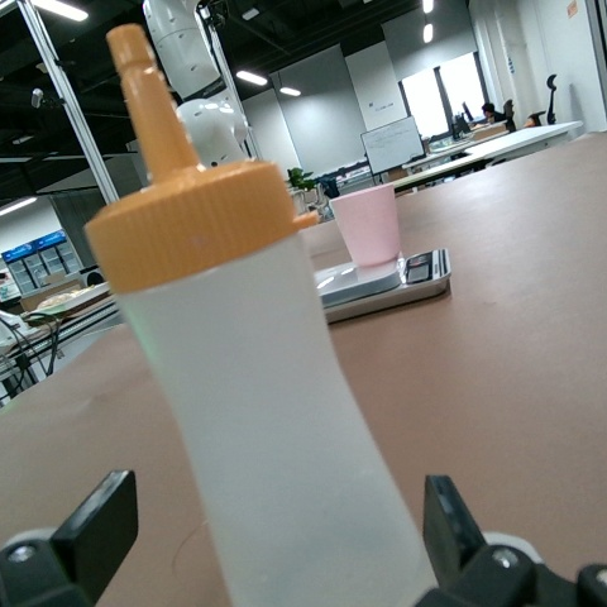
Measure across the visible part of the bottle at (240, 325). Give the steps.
Actual span ≈ 4.4 cm
Edges: (149, 362), (316, 296)
Apparent span = √((316 − 149)² + (362 − 296)²) = 180 px
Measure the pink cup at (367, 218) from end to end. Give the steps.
Actual span ≈ 8.6 cm
Edges: (360, 190), (379, 264)
Apparent span = √((379 − 360)² + (264 − 190)²) = 76 px
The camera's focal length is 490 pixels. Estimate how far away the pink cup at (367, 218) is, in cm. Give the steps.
Depth = focal length × actual span / apparent span = 490 × 8.6 / 76 = 55.4 cm
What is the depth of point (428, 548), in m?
0.143
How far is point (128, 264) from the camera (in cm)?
10.8
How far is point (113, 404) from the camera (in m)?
0.520
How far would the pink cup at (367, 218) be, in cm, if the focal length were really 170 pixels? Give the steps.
Depth = focal length × actual span / apparent span = 170 × 8.6 / 76 = 19.2 cm
